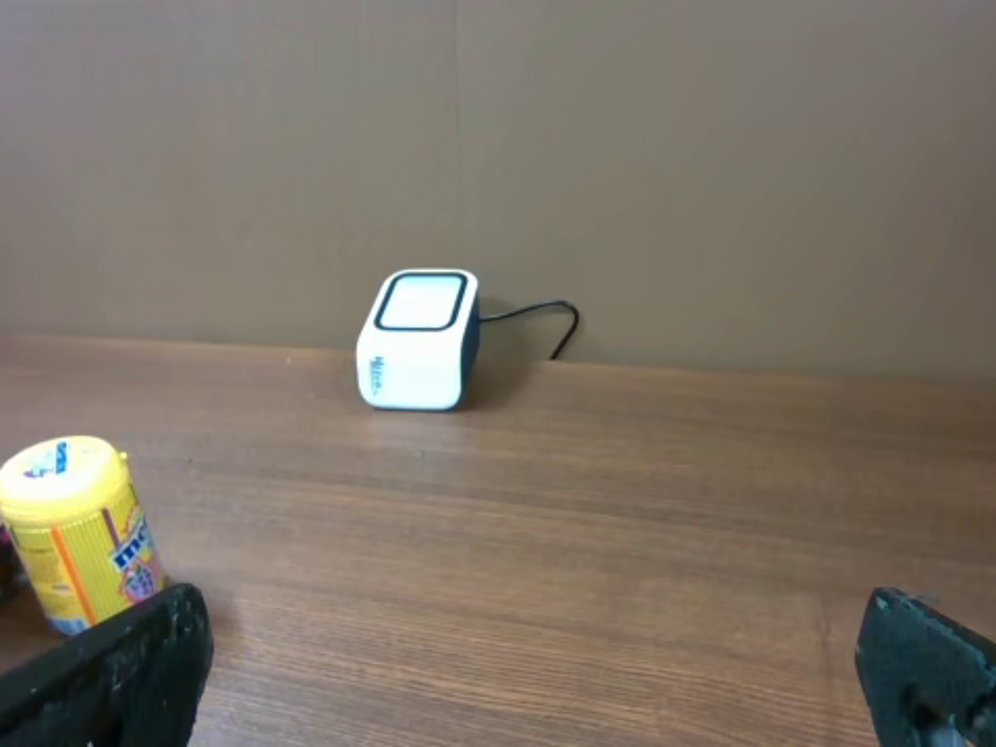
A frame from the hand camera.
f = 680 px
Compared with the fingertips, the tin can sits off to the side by 8.9 inches to the left.
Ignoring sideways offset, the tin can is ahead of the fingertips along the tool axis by 7.5 inches.
